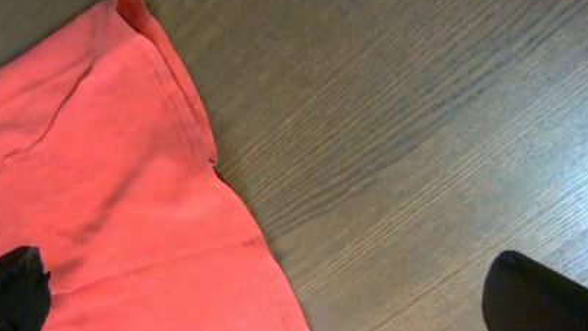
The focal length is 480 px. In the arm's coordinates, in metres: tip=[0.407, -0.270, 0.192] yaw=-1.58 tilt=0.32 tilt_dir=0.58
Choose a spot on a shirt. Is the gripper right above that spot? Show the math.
Shirt: at (22, 203)
Spot straight below the gripper: (327, 107)
Offset right in the image ≈ -0.215 m
Offset up in the image ≈ -0.079 m
Image right, in the arm's axes = (cos(yaw), sin(yaw)) = (cos(-1.58), sin(-1.58)) = (-0.009, -1.000)
Image up, in the arm's axes = (-sin(yaw), cos(yaw)) = (1.000, -0.009)
Move = offset right · image right + offset up · image up = -0.215 · (-0.009, -1.000) + (-0.079) · (1.000, -0.009) = (-0.077, 0.216) m
Target = tip + move = (0.407, -0.270) + (-0.077, 0.216) = (0.330, -0.054) m
Distance to move = √((-0.077)² + 0.216²) = 0.229 m
Lined up (within 0.02 m)? 0.229 ≥ 0.02, so no
